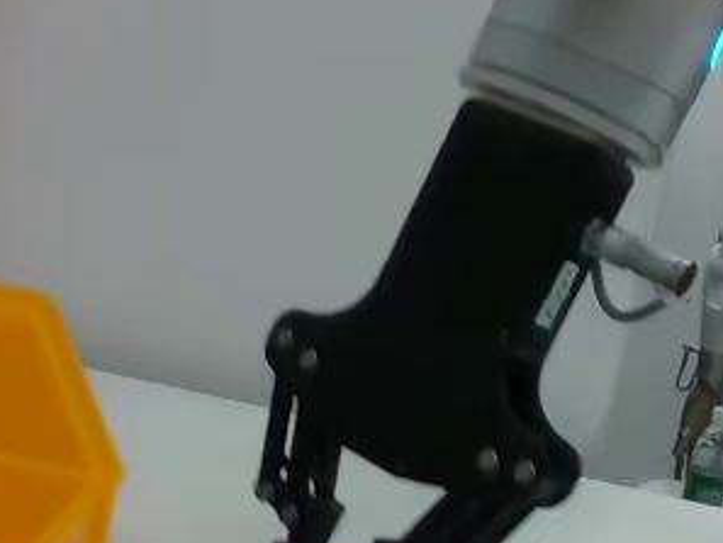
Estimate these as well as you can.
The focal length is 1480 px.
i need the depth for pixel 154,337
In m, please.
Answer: 0.844 m
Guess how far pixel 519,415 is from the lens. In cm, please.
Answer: 36.1 cm
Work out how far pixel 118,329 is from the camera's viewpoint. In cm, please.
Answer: 84.6 cm
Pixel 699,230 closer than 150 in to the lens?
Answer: yes
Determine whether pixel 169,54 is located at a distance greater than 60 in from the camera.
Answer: no
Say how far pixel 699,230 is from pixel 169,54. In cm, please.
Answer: 186.0 cm
